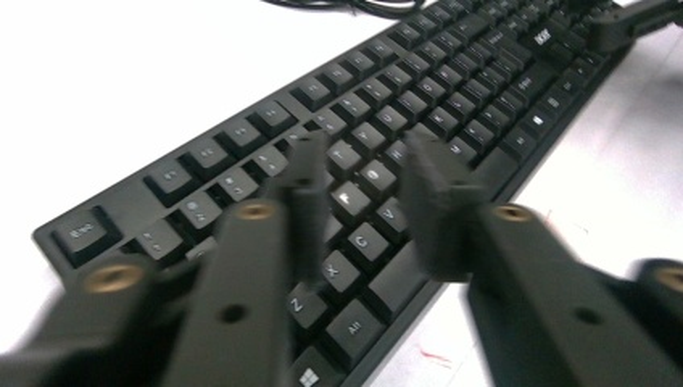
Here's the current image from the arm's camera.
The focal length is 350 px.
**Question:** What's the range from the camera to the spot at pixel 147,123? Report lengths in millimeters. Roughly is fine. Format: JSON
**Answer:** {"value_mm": 187}

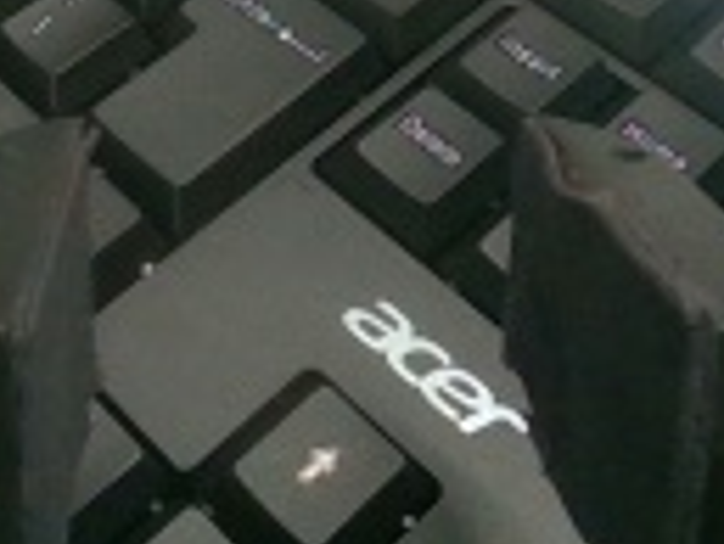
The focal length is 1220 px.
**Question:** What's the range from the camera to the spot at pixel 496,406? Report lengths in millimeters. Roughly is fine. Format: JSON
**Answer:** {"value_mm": 136}

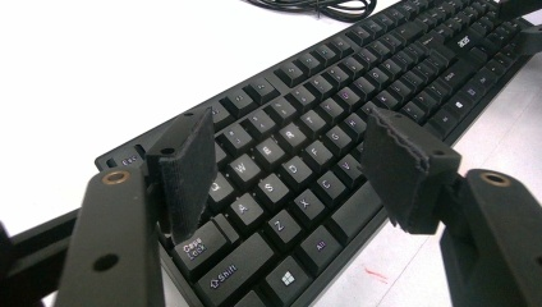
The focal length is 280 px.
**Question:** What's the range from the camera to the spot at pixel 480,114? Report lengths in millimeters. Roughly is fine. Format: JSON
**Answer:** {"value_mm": 239}

